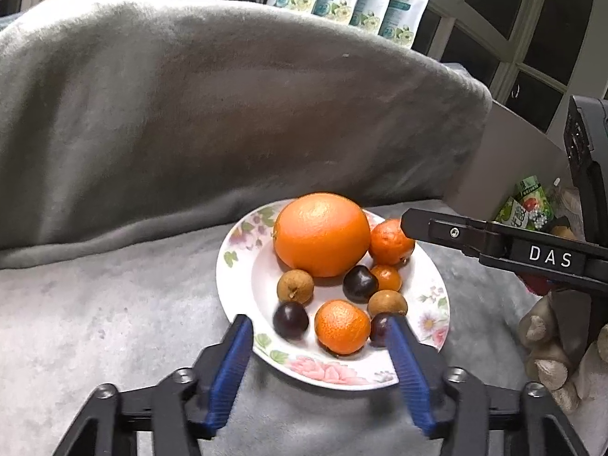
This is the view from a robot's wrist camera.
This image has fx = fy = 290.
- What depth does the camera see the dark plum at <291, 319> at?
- 17.6 centimeters
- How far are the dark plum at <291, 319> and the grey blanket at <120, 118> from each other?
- 17.7 centimeters
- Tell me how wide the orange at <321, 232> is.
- 7.2 centimeters
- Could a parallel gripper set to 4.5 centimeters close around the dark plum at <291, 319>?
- yes
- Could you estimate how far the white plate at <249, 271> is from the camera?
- 20.0 centimeters
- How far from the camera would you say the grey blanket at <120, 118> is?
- 14.2 centimeters
